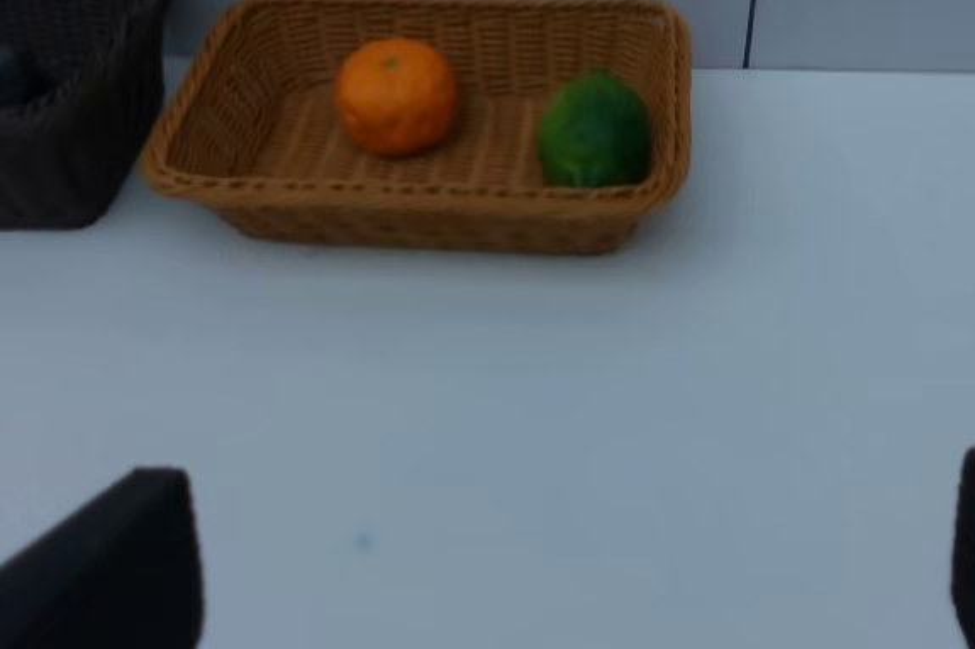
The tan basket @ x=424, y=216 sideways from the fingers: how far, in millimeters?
left by 65

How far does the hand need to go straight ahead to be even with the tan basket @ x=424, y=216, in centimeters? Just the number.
40.7

